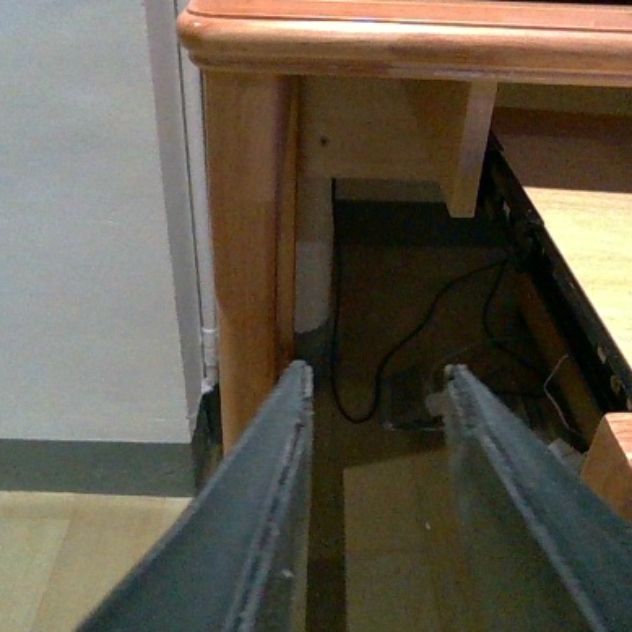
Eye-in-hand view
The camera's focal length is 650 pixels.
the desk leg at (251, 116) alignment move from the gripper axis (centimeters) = left 4, down 3
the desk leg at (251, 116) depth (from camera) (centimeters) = 32
